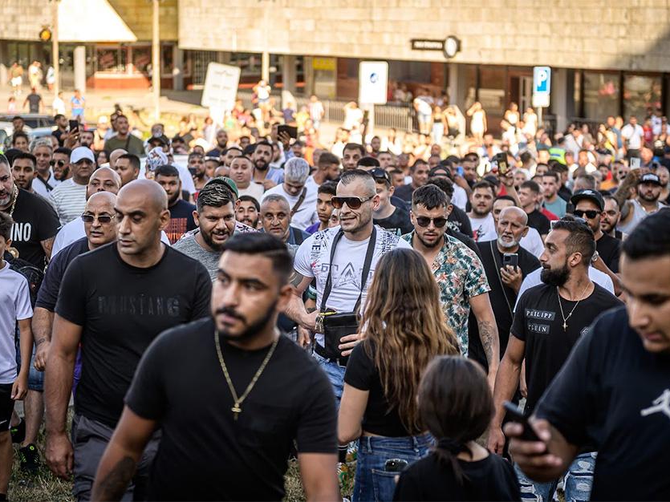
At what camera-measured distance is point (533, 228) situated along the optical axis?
20076 mm

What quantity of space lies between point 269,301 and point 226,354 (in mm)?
237

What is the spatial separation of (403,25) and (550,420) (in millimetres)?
65753

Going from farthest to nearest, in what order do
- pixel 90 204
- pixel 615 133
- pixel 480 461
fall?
pixel 615 133
pixel 90 204
pixel 480 461

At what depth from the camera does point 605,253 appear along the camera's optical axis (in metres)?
16.5

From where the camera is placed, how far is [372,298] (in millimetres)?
9790

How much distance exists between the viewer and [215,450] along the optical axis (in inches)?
285

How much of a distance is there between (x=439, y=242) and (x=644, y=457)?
6.97 m

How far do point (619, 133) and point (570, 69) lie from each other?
1278 centimetres

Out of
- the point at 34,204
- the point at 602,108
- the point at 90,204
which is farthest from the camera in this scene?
the point at 602,108

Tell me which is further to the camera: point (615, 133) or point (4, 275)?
point (615, 133)

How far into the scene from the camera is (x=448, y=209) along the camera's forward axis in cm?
1377

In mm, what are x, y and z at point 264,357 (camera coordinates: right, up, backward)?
(-246, -371, -7302)

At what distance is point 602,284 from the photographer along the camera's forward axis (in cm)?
1310

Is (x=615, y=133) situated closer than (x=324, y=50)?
Yes

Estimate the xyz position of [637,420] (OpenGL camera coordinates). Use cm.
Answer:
(93, -52, -642)

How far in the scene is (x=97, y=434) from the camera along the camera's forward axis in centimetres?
973

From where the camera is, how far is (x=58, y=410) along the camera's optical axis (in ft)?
32.2

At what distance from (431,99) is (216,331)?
6238 centimetres

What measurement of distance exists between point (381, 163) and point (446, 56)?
132ft

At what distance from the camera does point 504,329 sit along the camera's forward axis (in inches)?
606

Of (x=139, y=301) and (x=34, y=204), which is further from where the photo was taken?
(x=34, y=204)

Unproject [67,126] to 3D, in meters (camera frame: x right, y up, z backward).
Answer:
(-5.40, 2.51, -42.15)
